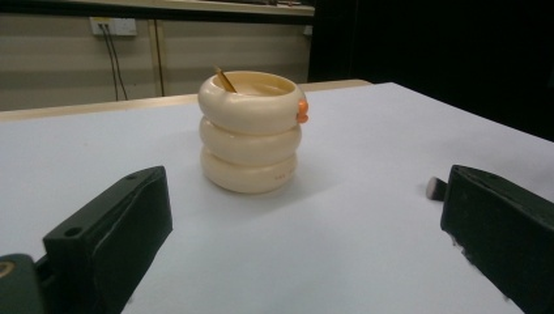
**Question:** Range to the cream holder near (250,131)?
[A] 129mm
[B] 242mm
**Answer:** [B]

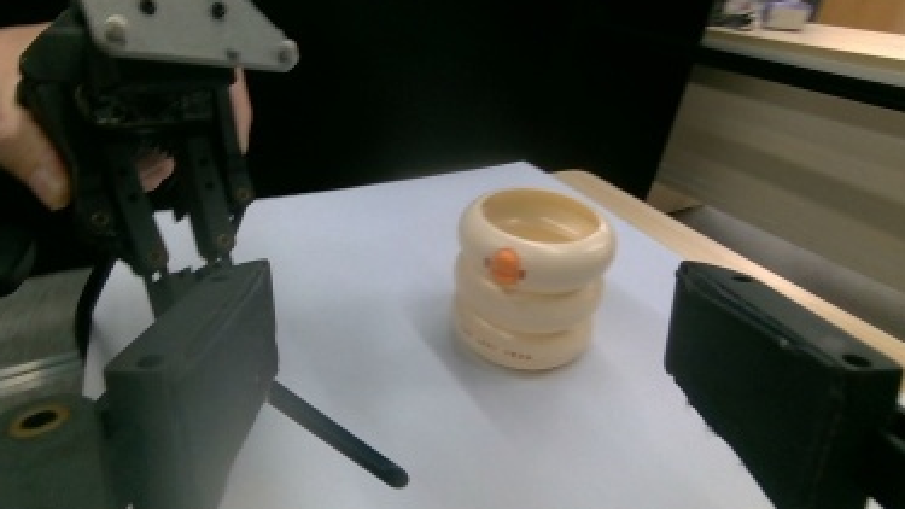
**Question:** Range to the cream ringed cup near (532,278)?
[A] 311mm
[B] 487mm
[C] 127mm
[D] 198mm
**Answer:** [A]

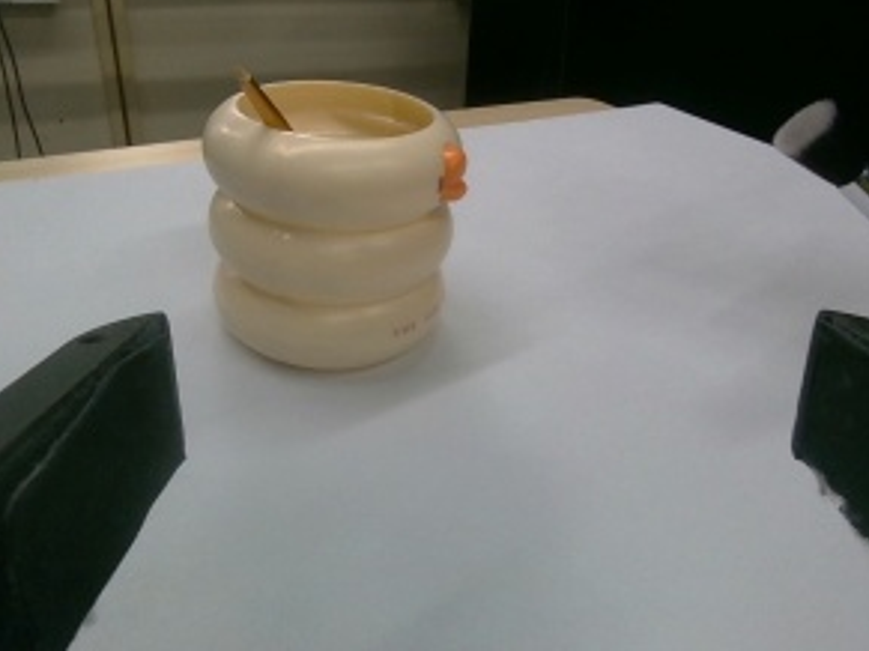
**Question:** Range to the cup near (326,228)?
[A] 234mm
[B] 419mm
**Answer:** [A]

